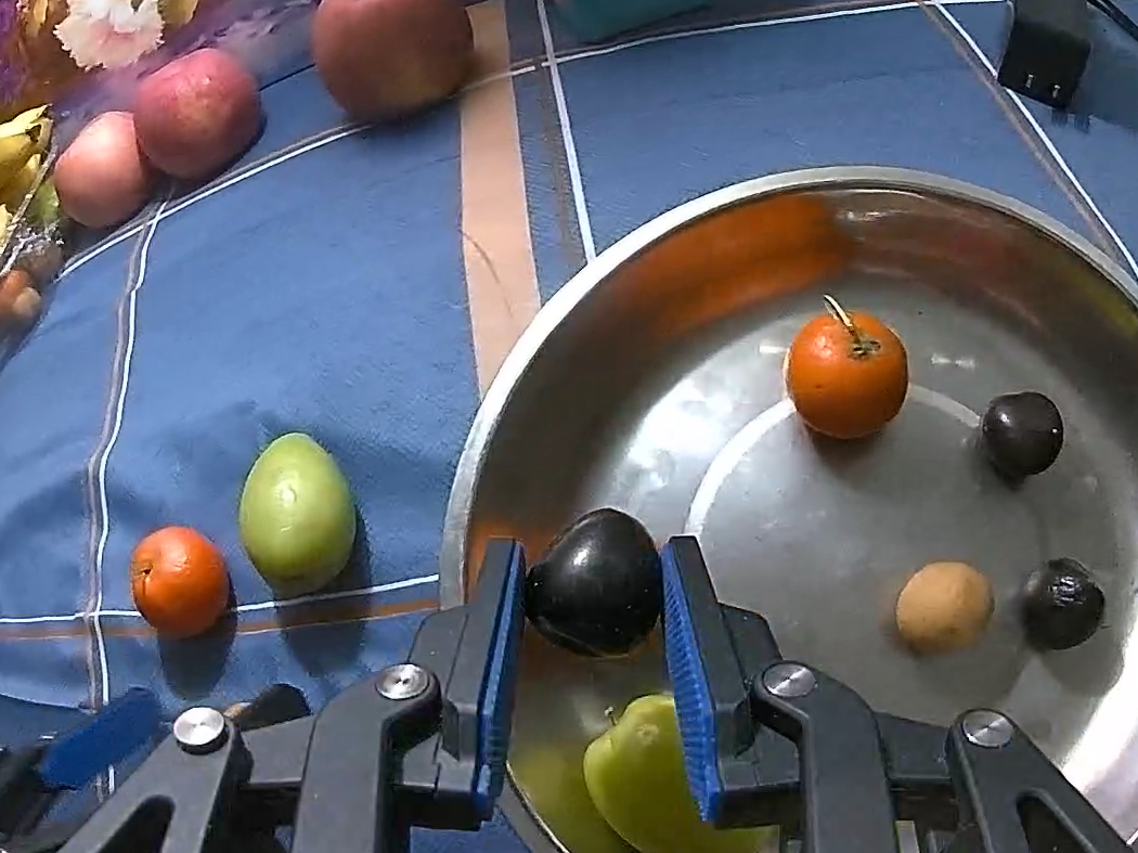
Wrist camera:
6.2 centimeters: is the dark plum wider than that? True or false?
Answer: False
